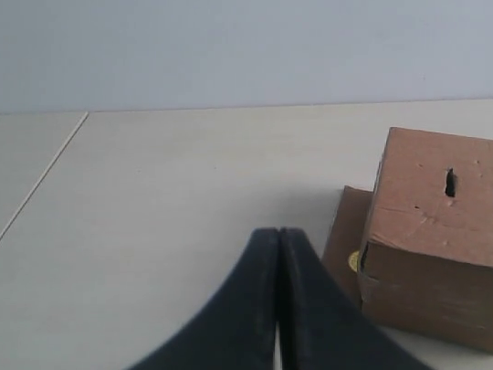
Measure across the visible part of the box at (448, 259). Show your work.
Physical span ~ 21.9 cm
Endpoints: (432, 335), (474, 138)
Apparent span = sqrt((474 - 432)**2 + (335 - 138)**2) = 201 px
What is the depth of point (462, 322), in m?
0.410
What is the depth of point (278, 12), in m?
0.717
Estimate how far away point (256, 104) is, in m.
0.826
